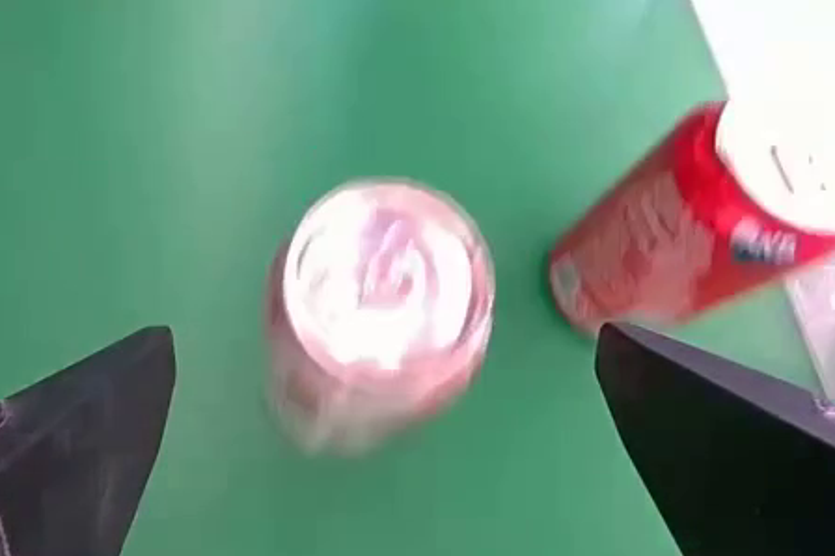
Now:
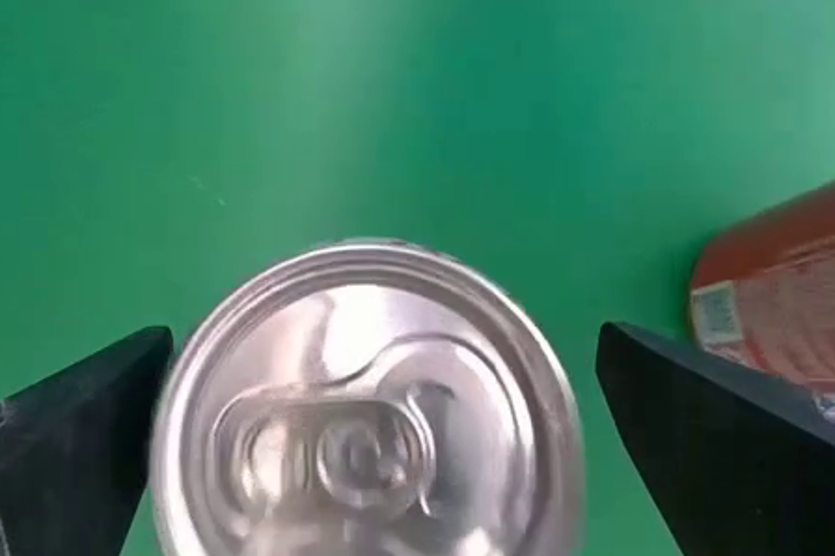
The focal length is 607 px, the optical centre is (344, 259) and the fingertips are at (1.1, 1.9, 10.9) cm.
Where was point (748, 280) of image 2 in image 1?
[579, 248]
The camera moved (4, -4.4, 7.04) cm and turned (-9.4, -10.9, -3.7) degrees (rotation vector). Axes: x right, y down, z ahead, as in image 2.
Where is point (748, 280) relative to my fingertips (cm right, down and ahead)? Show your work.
In image 1: (579, 248)
Lens distortion: small
Without the rotation = (579, 248) rotated by (9.4, 10.9, 3.7) degrees = (733, 162)
Shift in y = 162 - 280 = -118 px
Pixels from centre = 162 - 259 = -97 px
Depth = (focal length · move down - pixels from centre · move ahead) / shift = (607 · (-4.4) - (-97) · 7.04) / (-118) = (-2670.8 - (-682.88)) / (-118) = -1987.92 / (-118) = 16.8 cm
Right of the camera ≈ 11.3 cm
Down from the camera ≈ 0.6 cm
Offset = (right, down, depth) - fingertips = (11.3, 0.6, 16.8) - (1.1, 1.9, 10.9) = (10.2, -1.3, 5.9) cm
Would the fingertips close on that exact spot? no
